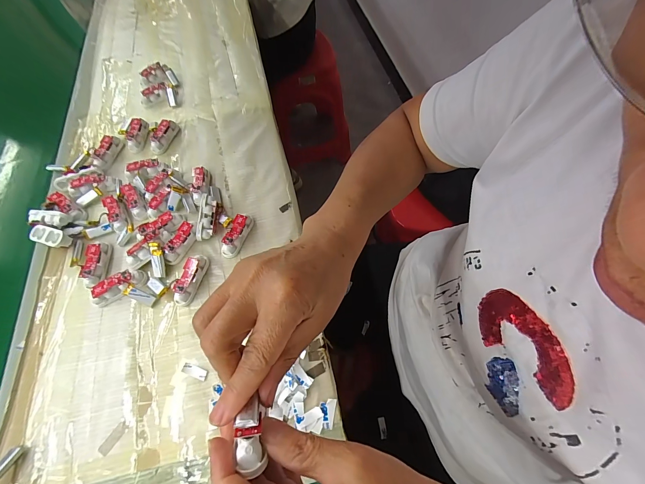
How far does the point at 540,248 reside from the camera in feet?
0.71

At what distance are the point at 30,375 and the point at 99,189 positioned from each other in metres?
0.24

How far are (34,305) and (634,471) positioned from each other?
0.56 metres

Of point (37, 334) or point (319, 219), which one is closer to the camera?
point (319, 219)

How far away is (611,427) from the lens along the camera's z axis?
0.18 meters

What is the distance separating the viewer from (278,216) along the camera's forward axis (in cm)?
39.6

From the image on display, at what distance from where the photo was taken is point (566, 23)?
0.618 feet

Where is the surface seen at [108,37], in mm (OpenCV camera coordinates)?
(-455, -434, 621)

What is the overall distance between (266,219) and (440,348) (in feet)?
0.89

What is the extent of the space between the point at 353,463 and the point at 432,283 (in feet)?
0.89

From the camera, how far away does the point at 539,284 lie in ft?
0.71

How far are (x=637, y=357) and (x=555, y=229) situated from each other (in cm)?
8.6

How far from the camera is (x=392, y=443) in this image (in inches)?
19.23

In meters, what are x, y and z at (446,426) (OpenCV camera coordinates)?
(0.149, 0.222, 0.353)

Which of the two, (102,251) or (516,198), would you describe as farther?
(102,251)

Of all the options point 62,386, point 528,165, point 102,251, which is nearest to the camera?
point 528,165

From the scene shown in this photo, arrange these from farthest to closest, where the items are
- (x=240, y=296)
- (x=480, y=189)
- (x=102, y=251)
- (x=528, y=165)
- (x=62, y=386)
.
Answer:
(x=102, y=251)
(x=62, y=386)
(x=480, y=189)
(x=528, y=165)
(x=240, y=296)

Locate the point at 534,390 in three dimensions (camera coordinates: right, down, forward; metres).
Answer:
(0.172, 0.121, 0.237)

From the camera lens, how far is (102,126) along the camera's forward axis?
483 mm

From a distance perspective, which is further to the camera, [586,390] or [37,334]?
[37,334]

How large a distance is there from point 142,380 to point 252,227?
0.21 meters

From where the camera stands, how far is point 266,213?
400 millimetres

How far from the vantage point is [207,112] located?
494 millimetres
